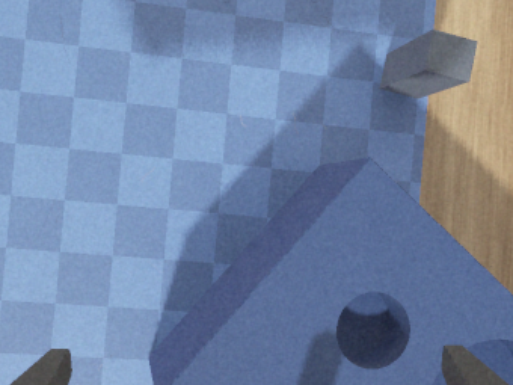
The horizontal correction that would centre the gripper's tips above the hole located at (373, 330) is 5.3 centimeters.
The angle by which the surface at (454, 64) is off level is 0 degrees.
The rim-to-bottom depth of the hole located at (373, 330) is 2.0 centimeters.
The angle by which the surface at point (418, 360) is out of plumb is 90 degrees.
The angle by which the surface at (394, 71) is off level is 90 degrees.
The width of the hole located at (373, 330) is 2.6 centimeters.
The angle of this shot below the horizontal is 80 degrees.
